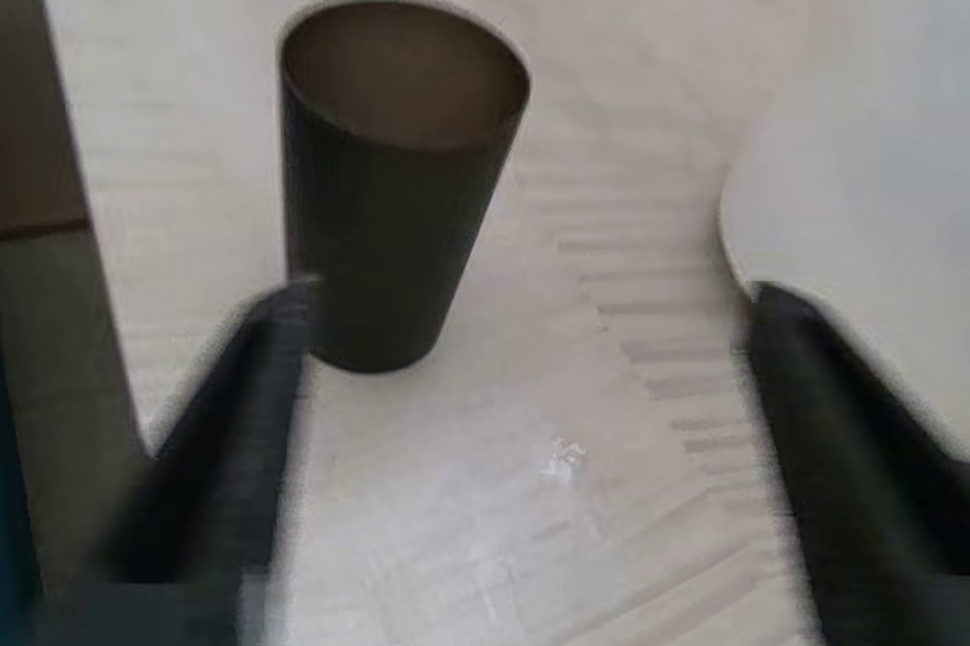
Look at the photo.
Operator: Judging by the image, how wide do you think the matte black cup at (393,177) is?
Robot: 6.6 centimetres
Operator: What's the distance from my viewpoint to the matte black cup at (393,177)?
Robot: 25.9 centimetres
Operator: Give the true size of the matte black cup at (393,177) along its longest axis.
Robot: 12.7 centimetres
